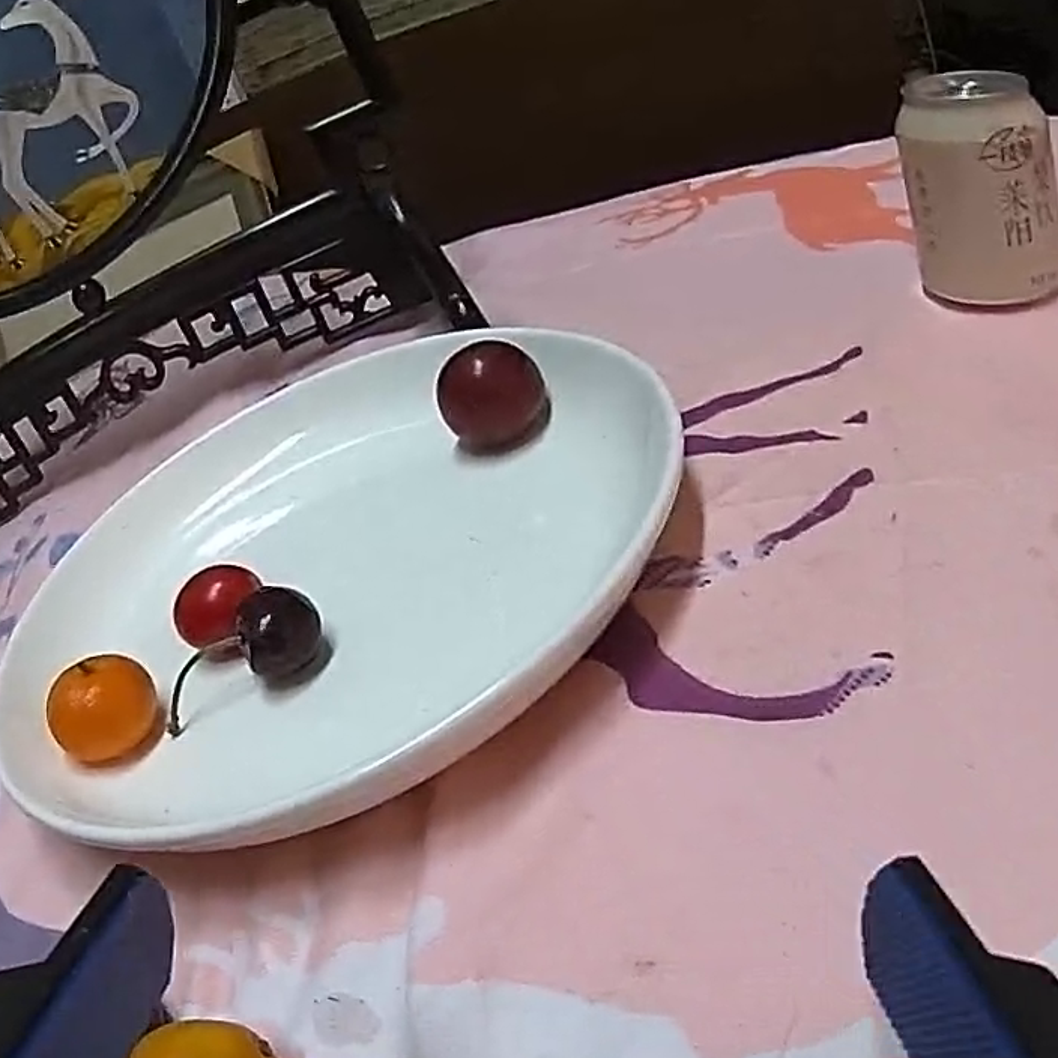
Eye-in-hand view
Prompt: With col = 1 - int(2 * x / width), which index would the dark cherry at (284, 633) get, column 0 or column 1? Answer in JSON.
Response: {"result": "column 1"}

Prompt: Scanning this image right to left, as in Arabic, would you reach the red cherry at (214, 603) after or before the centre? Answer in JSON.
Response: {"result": "after"}

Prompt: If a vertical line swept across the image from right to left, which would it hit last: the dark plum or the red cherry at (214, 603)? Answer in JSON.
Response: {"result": "the red cherry"}

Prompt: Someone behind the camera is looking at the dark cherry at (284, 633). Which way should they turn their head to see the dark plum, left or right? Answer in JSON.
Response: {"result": "right"}

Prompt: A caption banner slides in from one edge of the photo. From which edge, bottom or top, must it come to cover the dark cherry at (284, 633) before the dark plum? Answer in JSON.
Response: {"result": "bottom"}

